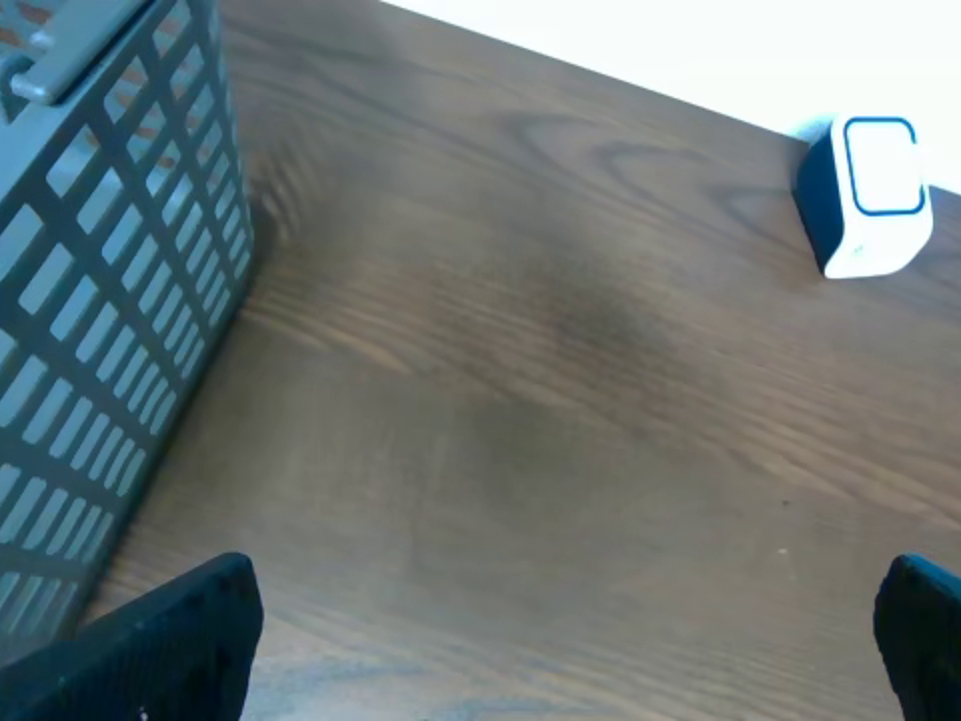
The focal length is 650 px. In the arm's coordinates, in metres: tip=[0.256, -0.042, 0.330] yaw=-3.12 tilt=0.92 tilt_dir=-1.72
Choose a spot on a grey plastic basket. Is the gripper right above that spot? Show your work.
Grey plastic basket: pixel (85, 219)
Spot straight below the gripper: (439, 649)
Gap right in the picture ≈ -0.152 m
Gap up in the picture ≈ 0.138 m
Picture right, in the arm's axes = (cos(yaw), sin(yaw)) = (cos(-3.12), sin(-3.12)) = (-1.000, -0.022)
Picture up, in the arm's axes = (-sin(yaw), cos(yaw)) = (0.022, -1.000)
Move = gap right × picture right + gap up × picture up = -0.152 × (-1.000, -0.022) + 0.138 × (0.022, -1.000) = (0.155, -0.135) m
Target = tip + move = (0.256, -0.042) + (0.155, -0.135) = (0.411, -0.177) m
Distance to move = √(0.155² + (-0.135)²) = 0.206 m
Lined up (within 0.02 m)? 0.206 ≥ 0.02, so no
